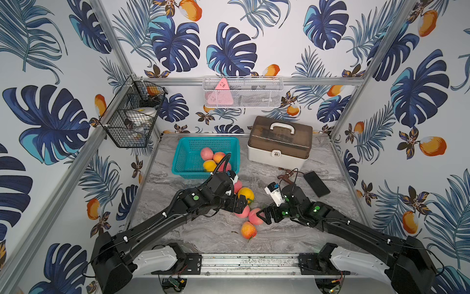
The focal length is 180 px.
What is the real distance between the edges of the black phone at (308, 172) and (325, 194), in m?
0.14
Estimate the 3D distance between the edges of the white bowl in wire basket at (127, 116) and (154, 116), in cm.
11.7
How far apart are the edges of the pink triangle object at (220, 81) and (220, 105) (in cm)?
11.4
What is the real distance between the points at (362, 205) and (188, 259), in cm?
91.9
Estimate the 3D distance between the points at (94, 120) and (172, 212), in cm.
52.5
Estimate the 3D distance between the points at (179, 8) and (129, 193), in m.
0.88
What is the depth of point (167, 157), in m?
1.14
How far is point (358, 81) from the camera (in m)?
0.95
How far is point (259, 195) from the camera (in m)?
0.96
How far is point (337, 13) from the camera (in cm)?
74.1
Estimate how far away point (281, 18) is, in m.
0.75
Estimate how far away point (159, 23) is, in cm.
76.4
